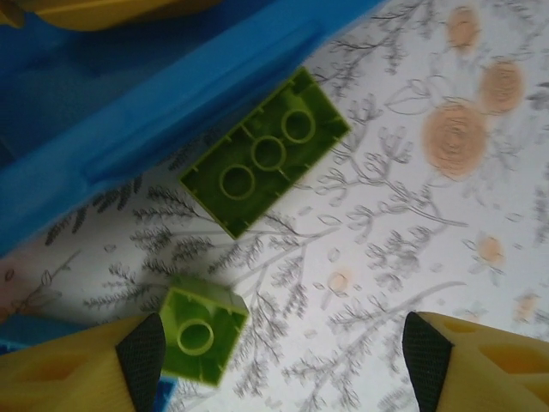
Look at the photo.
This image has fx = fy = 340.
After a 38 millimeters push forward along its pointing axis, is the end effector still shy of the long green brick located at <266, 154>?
Yes.
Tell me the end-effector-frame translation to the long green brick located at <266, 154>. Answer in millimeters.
6 millimeters to the left, 33 millimeters up, 58 millimeters forward.
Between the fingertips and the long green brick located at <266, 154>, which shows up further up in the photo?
The long green brick located at <266, 154>.
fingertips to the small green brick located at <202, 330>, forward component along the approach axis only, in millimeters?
25 millimeters.
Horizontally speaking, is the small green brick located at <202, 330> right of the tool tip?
No.
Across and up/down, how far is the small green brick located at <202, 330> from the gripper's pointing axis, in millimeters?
31 millimeters to the left, 27 millimeters down.
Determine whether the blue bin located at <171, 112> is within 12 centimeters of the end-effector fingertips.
Yes.
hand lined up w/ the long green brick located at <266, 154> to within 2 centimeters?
No.
